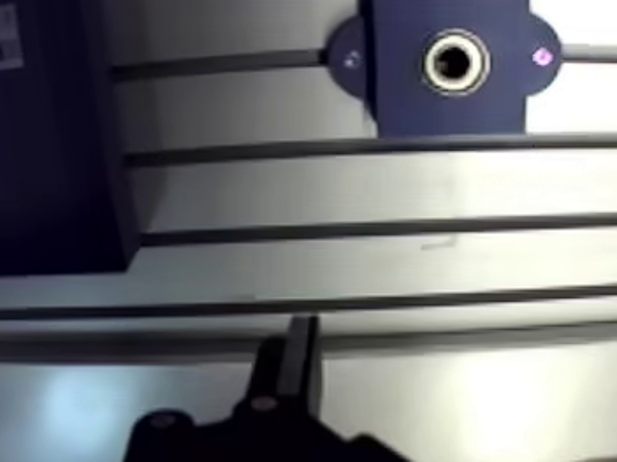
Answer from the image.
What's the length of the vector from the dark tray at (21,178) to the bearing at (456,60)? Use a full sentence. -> The vector from the dark tray at (21,178) to the bearing at (456,60) has a length of 0.250 m.
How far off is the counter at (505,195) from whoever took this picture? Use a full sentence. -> Relative to the camera, the counter at (505,195) sits at a depth of 0.367 m.
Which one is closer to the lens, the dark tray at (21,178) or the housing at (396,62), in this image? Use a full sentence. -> In the comparison between the dark tray at (21,178) and the housing at (396,62), the closer to the camera is the housing.
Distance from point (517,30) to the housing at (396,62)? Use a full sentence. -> As the crow flies, the housing at (396,62) to point (517,30) is 0.061 m.
